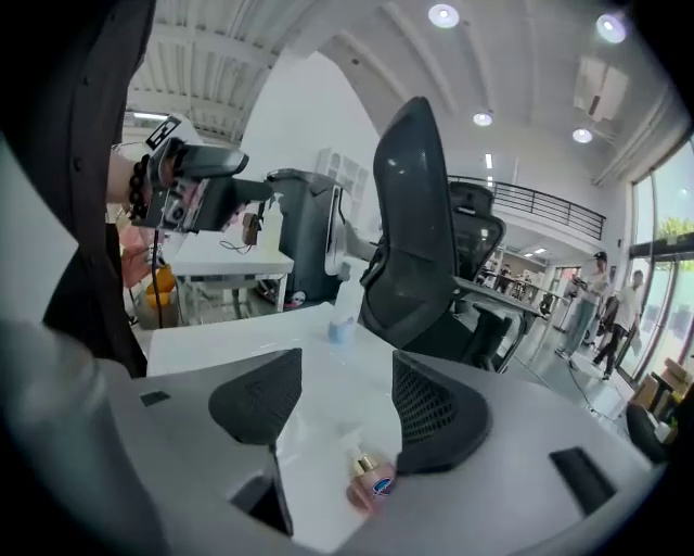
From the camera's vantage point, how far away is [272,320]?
0.323 m

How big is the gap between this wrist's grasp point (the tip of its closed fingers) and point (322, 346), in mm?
208

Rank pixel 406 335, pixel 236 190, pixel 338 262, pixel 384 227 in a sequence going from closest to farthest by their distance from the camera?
pixel 236 190, pixel 406 335, pixel 384 227, pixel 338 262

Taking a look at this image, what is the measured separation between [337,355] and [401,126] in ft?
1.544

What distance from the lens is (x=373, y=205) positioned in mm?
3170

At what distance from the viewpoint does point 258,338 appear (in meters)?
0.264

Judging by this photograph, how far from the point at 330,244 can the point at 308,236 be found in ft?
0.724

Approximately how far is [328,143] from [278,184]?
5.588 feet

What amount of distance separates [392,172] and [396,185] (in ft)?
0.130

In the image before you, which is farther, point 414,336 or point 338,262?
point 338,262

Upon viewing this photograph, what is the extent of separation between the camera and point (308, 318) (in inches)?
14.39

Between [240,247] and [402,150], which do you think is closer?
[402,150]

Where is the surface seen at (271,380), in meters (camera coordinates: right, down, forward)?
(-0.037, 0.052, 0.067)

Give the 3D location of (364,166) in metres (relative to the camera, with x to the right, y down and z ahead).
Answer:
(0.320, -2.026, 2.786)

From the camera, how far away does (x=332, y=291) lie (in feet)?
5.085

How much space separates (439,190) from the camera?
0.240m

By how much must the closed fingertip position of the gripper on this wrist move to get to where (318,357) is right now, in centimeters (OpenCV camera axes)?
(-4.5, 9.4, 15.7)

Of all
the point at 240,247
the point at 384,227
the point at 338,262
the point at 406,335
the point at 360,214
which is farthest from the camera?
the point at 360,214

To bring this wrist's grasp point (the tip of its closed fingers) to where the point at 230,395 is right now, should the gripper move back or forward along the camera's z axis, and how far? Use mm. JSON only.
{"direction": "back", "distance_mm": 58}

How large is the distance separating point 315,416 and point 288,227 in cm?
114.3

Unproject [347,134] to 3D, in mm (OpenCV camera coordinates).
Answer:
(-9, -2421, 2344)

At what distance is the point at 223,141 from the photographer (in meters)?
2.039

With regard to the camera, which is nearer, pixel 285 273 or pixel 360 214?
pixel 285 273

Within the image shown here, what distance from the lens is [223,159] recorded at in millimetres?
111

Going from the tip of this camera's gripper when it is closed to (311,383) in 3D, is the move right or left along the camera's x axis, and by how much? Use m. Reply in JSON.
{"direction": "left", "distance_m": 0.047}

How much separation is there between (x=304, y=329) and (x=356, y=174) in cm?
297.7

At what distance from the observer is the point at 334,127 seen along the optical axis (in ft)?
7.013
